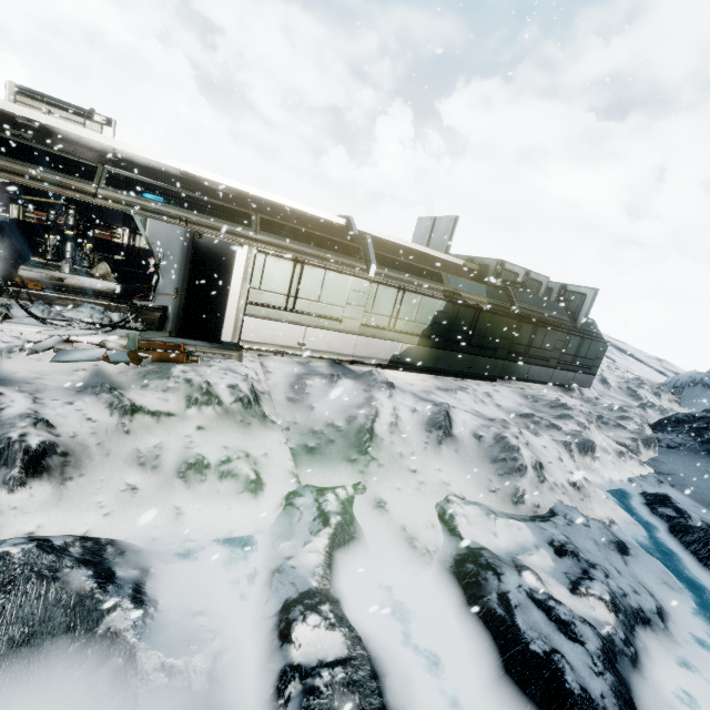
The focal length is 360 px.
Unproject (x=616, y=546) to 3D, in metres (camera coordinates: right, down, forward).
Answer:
(5.11, 3.75, 6.95)

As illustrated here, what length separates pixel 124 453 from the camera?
5.29m

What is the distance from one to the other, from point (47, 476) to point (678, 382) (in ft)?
117

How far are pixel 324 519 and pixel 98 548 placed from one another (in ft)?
9.27

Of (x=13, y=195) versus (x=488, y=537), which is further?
(x=13, y=195)

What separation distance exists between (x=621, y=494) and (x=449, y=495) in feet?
22.3

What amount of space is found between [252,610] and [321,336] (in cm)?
768

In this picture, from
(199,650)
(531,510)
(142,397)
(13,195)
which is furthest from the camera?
(13,195)

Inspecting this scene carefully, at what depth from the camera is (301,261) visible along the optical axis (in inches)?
393

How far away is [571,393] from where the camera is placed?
1736 centimetres

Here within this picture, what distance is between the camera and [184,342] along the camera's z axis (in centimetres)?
892

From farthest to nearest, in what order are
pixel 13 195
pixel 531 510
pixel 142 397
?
pixel 13 195 → pixel 531 510 → pixel 142 397

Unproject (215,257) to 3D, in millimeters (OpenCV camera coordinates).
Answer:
(-3588, -2502, 9148)

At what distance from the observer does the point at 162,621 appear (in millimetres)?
3691

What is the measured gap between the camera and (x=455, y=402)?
1098 centimetres

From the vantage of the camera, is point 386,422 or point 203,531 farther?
point 386,422

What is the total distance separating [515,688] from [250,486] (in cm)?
418

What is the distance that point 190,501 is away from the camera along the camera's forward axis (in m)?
5.18

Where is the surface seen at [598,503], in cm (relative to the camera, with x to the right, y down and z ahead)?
(587, 357, 855)

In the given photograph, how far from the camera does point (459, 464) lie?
809 cm

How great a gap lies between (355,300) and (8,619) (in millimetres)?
9445

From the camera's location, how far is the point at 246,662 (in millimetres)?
3689
